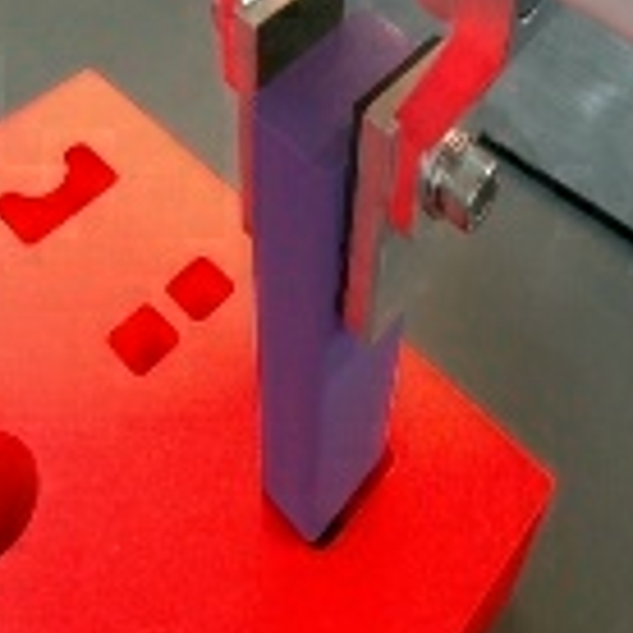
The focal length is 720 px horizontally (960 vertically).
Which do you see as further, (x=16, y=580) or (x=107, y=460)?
(x=107, y=460)

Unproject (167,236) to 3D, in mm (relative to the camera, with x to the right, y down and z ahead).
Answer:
(-53, -21, 254)

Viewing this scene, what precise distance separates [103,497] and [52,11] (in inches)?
11.75

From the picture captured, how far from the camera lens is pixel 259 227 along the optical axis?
0.141m

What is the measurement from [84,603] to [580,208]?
268 millimetres

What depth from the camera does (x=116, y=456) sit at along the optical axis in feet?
0.672

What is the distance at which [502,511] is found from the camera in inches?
8.00

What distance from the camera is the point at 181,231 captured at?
0.841 ft

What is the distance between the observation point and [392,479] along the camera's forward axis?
0.679 feet

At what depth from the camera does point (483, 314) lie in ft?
1.018

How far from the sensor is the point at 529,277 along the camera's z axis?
324mm

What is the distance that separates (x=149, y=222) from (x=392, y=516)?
120 mm

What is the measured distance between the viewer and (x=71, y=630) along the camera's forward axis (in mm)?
176

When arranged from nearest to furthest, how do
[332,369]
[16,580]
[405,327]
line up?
[332,369], [16,580], [405,327]

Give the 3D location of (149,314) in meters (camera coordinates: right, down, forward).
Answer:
(-0.056, 0.000, 0.237)

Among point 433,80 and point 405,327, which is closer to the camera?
point 433,80

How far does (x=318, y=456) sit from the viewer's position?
16.9 centimetres

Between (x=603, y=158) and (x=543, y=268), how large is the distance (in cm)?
5.4

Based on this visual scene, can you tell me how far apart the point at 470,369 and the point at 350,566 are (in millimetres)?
121

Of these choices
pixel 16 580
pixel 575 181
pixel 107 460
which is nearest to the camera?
pixel 16 580

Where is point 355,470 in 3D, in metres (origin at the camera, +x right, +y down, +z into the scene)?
(0.010, 0.031, 0.189)

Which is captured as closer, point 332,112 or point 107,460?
point 332,112

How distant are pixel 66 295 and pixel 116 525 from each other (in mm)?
71
